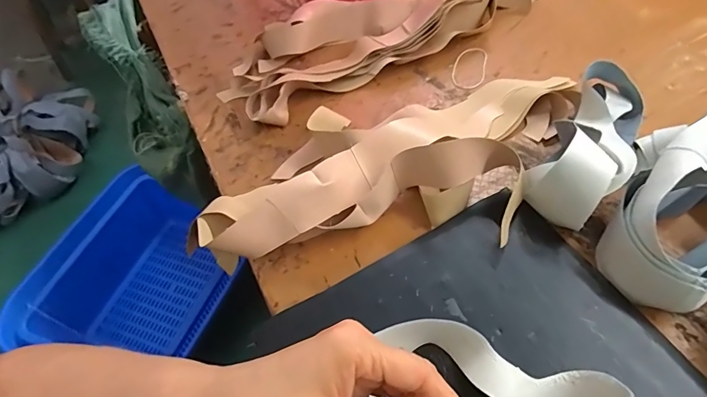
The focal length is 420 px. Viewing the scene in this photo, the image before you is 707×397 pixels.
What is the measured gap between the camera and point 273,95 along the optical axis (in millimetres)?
547

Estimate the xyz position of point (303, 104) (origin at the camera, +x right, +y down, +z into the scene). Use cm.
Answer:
(-7.0, -13.4, 59.5)

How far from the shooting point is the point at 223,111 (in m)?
0.603

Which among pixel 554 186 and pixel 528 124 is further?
pixel 528 124

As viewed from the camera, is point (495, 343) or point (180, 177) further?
point (180, 177)

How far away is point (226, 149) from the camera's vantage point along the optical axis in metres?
0.558

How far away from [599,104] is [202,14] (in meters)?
0.663

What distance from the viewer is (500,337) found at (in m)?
0.368

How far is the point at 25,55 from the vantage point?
73.05 inches

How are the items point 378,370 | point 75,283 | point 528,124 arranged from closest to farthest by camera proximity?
1. point 378,370
2. point 528,124
3. point 75,283

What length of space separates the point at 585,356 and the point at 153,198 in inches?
47.61

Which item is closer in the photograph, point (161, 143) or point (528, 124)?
point (528, 124)

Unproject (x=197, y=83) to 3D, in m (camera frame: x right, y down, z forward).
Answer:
(-0.234, -0.174, 0.645)

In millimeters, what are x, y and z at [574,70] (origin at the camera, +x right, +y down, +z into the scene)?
(320, -186, 588)

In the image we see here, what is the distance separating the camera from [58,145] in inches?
56.14

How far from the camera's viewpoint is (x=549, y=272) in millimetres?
399

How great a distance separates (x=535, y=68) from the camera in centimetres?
59.3

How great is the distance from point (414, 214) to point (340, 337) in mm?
270

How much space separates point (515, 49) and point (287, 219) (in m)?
0.446

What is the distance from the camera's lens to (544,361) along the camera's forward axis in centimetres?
34.9

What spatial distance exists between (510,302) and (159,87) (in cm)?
64.0

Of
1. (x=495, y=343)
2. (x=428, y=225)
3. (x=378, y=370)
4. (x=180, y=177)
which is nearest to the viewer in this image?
(x=378, y=370)

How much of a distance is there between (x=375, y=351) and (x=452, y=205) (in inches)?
10.25
